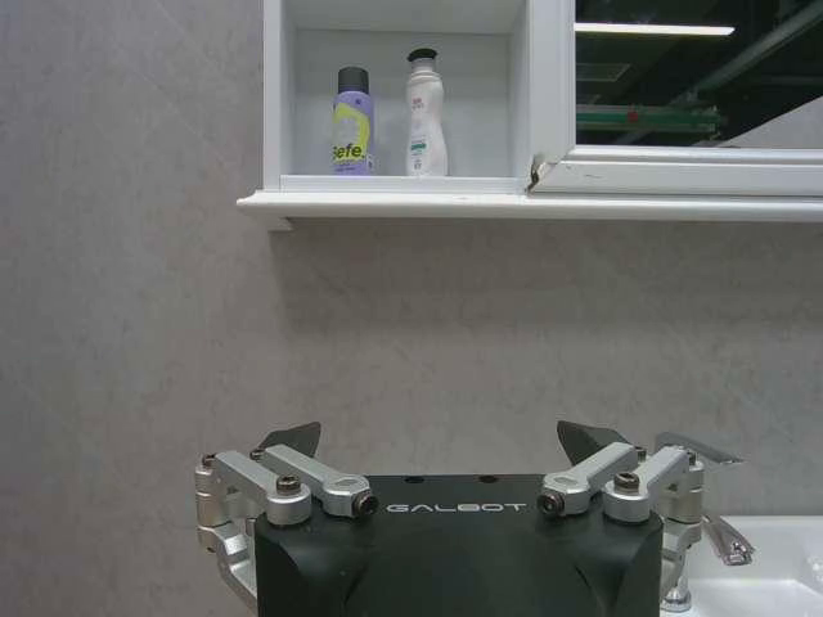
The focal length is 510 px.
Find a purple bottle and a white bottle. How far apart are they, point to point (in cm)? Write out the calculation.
Purple bottle: at (350, 122), depth ≈ 53.5 cm
White bottle: at (425, 97), depth ≈ 54.7 cm
Offset across the image ≈ 8.6 cm
Depth offset = 54.7 - 53.5 = 1.2 cm
Straight-line distance = √(offset across the image² + depth offset²) = √(8.6² + 1.2²) = 8.7 cm
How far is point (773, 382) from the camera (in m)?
0.650
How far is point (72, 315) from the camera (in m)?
0.614
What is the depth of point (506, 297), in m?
0.633
